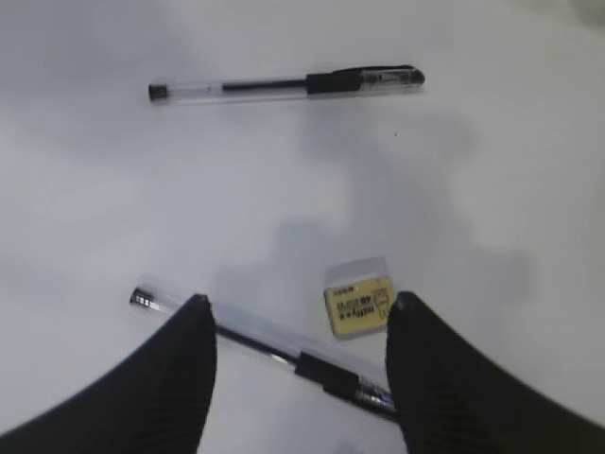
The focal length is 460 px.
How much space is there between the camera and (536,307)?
0.253 metres

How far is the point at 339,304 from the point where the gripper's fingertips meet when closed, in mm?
106

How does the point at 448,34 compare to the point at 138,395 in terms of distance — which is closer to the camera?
the point at 138,395

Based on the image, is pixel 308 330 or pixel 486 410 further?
pixel 308 330

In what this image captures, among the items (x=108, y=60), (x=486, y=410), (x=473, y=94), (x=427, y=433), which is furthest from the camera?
(x=473, y=94)

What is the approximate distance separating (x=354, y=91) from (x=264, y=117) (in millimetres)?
55

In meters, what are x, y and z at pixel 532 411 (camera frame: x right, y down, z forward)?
(0.034, 0.030, 0.069)

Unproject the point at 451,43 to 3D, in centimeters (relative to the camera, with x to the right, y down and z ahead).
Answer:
(9.0, -10.1, 28.5)

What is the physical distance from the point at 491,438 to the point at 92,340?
0.196 meters

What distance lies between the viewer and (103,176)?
9.10 inches

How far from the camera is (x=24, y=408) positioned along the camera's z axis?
0.664 feet

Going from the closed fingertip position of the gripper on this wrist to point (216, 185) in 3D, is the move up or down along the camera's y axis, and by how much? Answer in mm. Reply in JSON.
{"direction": "up", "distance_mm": 37}

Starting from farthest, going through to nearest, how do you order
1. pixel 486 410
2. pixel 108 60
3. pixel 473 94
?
1. pixel 473 94
2. pixel 108 60
3. pixel 486 410

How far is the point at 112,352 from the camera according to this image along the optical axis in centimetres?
21.3

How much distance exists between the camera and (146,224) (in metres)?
0.229

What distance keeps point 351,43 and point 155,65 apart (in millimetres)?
111

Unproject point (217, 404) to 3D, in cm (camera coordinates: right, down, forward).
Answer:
(-4.0, 9.0, 21.5)

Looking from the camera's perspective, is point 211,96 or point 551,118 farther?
point 551,118

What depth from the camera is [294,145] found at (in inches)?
9.93

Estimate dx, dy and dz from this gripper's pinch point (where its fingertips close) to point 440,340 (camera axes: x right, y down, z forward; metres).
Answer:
(0.028, 0.000, -0.029)

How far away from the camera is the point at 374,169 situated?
10.10 inches

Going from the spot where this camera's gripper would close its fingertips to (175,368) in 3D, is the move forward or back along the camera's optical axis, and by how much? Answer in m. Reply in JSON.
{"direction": "back", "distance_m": 0.036}

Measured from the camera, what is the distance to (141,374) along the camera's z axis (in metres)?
0.080

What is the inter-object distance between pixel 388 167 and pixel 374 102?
0.040m

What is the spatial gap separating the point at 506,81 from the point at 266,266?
0.185m

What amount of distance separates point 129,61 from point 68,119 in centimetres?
4.3

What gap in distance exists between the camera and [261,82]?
0.254 meters
